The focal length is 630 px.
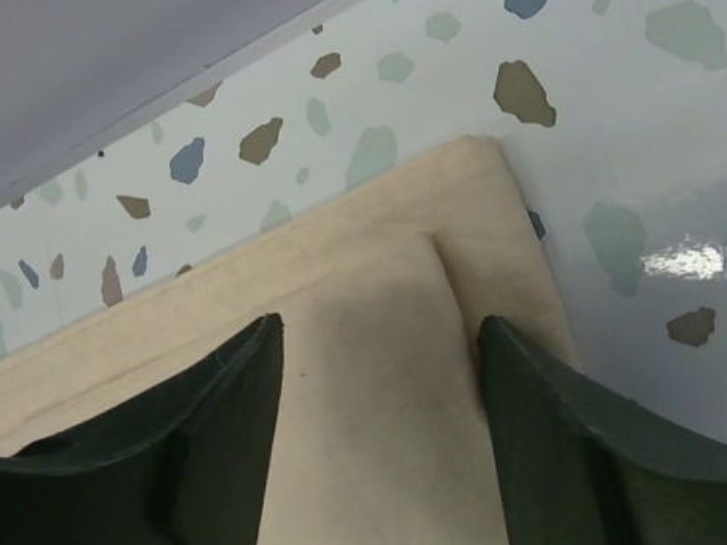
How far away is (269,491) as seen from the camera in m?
0.197

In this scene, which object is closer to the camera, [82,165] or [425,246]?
[425,246]

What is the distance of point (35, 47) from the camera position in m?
0.194

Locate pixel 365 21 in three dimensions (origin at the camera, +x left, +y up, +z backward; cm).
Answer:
(-0.1, 6.8, -16.9)

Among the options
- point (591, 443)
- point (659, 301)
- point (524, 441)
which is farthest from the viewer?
point (659, 301)

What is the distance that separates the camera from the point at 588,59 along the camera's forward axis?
0.454ft

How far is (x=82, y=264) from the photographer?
0.242 meters

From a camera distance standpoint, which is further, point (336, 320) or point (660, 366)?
point (336, 320)

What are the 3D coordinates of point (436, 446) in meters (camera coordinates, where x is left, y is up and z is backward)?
(-0.019, -0.045, -0.165)

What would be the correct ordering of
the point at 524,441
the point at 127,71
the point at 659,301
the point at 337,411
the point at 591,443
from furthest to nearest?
the point at 127,71
the point at 337,411
the point at 659,301
the point at 524,441
the point at 591,443

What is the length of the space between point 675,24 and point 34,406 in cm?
26.4

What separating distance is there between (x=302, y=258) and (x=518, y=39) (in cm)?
8.4

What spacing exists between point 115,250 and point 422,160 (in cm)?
12.7

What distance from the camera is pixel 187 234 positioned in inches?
8.29

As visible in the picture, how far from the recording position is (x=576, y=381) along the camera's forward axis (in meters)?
0.101

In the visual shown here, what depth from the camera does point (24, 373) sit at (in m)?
0.266

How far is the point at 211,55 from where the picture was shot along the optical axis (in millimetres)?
202

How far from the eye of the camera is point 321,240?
181 millimetres

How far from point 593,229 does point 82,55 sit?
0.551ft

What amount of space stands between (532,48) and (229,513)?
118 millimetres

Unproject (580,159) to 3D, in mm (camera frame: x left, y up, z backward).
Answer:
(-50, 26, -141)

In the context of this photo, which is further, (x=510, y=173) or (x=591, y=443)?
(x=510, y=173)

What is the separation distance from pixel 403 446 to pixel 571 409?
88 mm
